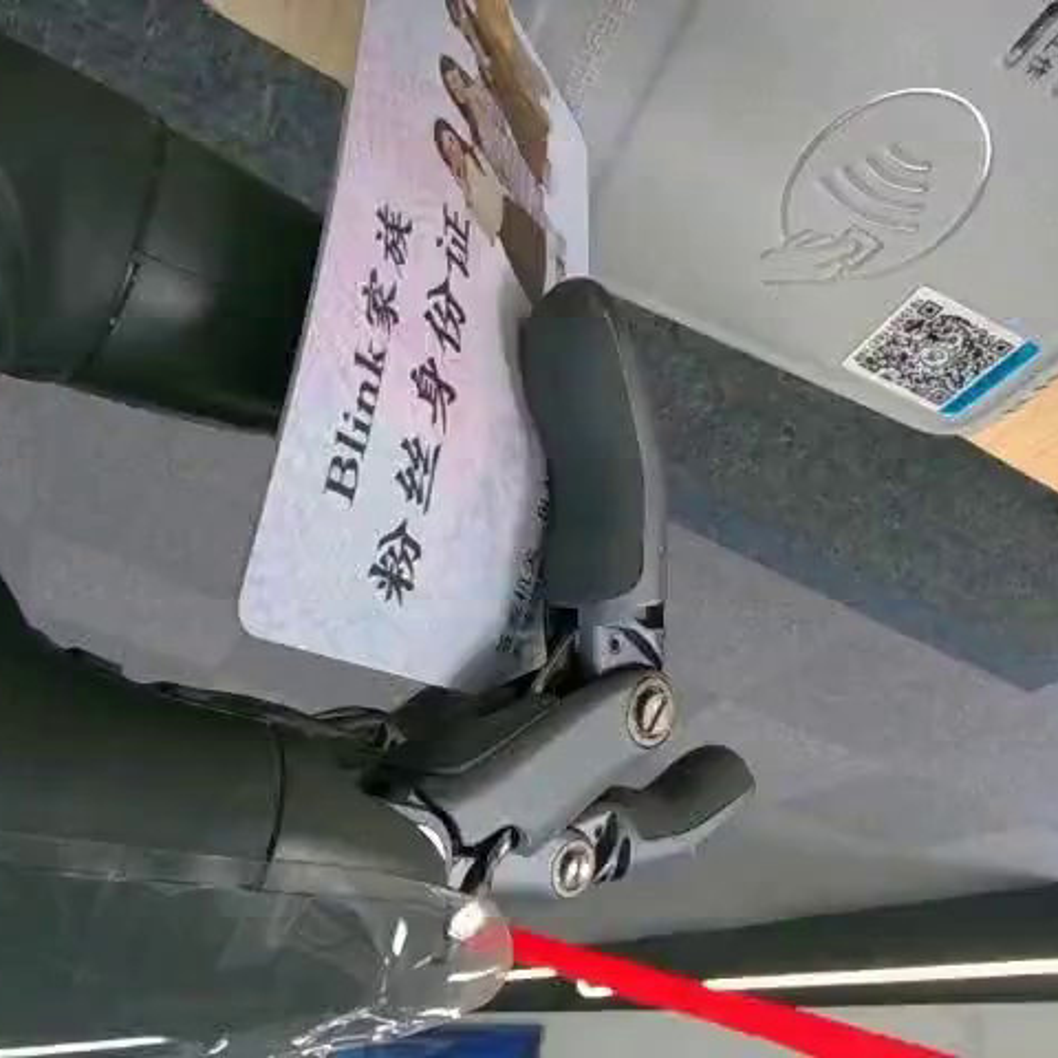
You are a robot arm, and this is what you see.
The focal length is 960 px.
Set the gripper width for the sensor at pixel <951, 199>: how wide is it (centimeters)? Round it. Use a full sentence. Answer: The physical width of the sensor at pixel <951, 199> comes out to 3 centimeters.
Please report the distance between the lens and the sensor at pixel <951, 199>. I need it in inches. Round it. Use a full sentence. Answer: The camera is separated from the sensor at pixel <951, 199> by 6 inches.
